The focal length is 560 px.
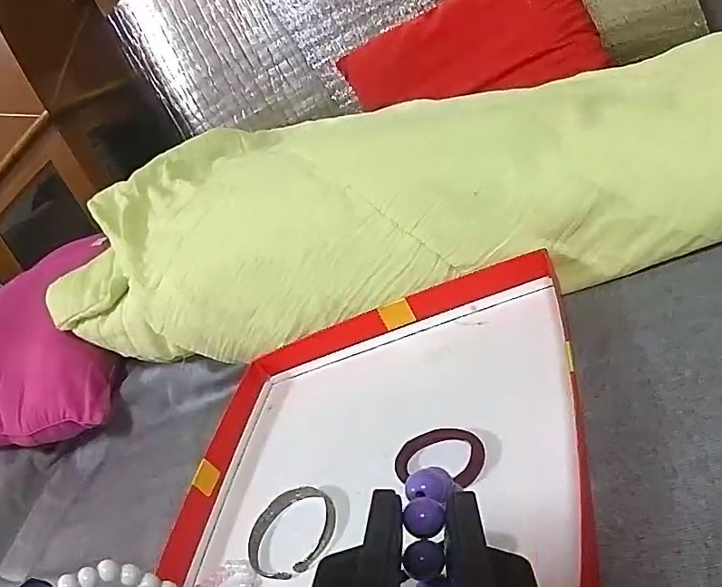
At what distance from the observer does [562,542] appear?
0.692 ft

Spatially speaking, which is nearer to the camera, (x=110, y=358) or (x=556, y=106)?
(x=556, y=106)

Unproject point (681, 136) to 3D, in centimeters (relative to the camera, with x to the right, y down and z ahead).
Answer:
(20.9, -11.1, 31.6)

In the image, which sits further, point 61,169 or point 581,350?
point 61,169

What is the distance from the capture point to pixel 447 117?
1.408 ft

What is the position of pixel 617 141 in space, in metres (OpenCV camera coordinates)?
(0.170, -0.107, 0.339)

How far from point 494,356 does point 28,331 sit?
59.5 centimetres

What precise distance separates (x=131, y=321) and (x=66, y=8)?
89.6 centimetres

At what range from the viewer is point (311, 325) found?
461mm

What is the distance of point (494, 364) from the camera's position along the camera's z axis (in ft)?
1.12

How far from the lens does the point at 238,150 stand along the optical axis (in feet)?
2.10

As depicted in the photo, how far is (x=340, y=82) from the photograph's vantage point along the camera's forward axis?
38.57 inches

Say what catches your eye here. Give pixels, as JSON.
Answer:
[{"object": "purple bead bracelet", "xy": [426, 542]}]

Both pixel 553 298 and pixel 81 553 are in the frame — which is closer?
pixel 553 298

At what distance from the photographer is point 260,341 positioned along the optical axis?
1.576 ft

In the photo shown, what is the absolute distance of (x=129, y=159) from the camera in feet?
3.41

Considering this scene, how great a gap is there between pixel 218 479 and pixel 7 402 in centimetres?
40.8

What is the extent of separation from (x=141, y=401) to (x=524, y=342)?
1.564 feet
